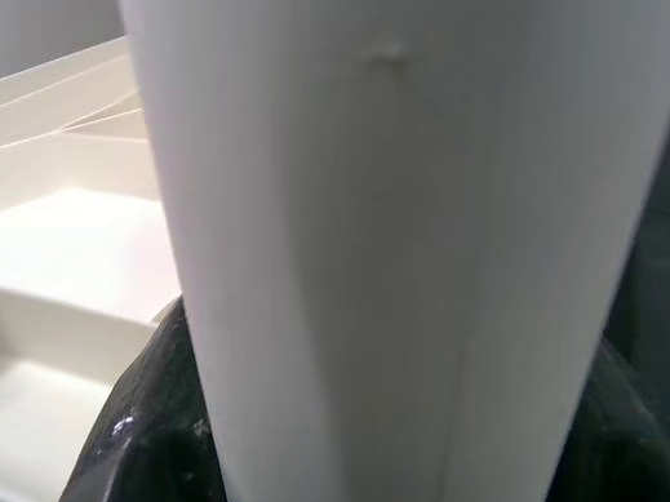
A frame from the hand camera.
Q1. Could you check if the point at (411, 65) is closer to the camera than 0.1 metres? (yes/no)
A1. yes

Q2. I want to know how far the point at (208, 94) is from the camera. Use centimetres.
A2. about 5.3 centimetres

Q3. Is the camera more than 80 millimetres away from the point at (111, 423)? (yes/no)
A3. no

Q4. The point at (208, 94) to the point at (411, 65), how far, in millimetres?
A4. about 21 millimetres

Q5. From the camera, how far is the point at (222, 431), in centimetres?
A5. about 6.2 centimetres

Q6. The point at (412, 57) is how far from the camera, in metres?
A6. about 0.048 metres

